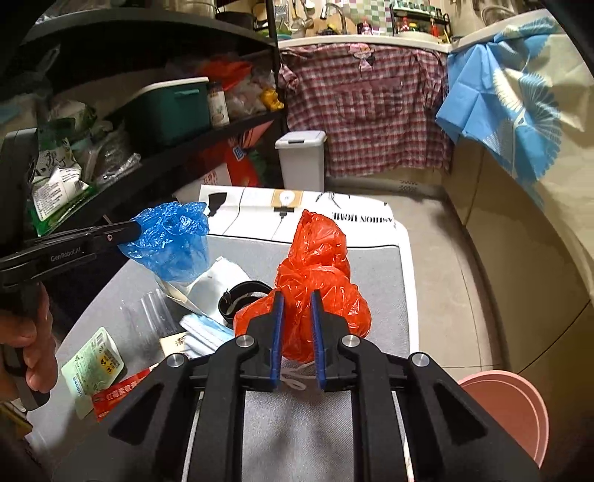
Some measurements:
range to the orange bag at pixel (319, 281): 13.7 cm
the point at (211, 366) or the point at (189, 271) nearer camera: the point at (211, 366)
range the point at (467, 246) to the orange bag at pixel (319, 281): 91.4 cm
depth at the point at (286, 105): 95.9 cm
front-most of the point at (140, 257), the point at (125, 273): the point at (140, 257)
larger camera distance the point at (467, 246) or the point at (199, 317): the point at (467, 246)
